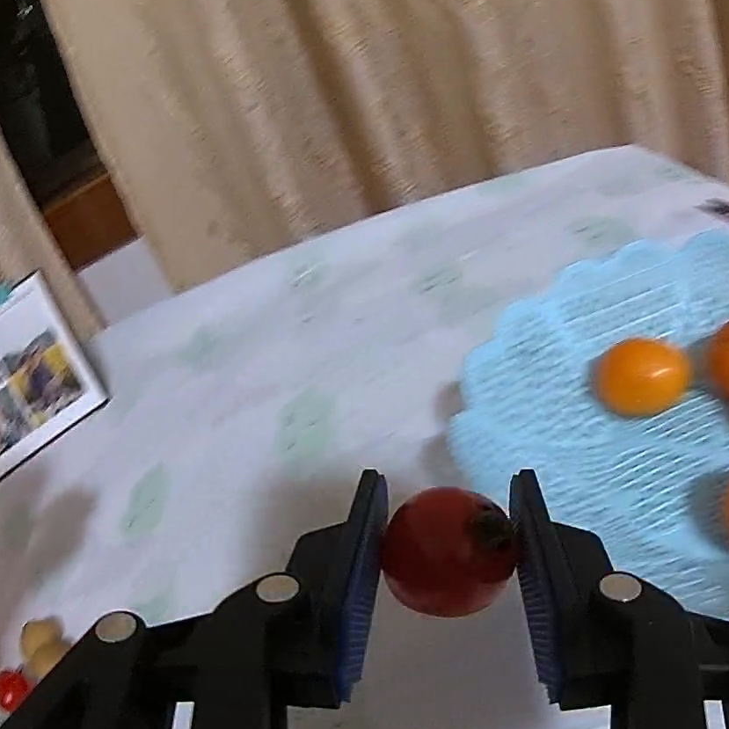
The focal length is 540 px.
Q1. Would the red fruit at column 447, row 547 be narrow enough for fingers opened to 2 in? Return a boolean.
A1. True

Q2. The blue lattice basket at column 647, row 484 doesn't move. Which way, right or left, does the red fruit at column 447, row 547 need to travel in the image to reach it?
A2. Right

Q3. Would carrying the red fruit at column 447, row 547 to the blue lattice basket at column 647, row 484 move it farther from the camera or closer to the camera?
A3. Farther

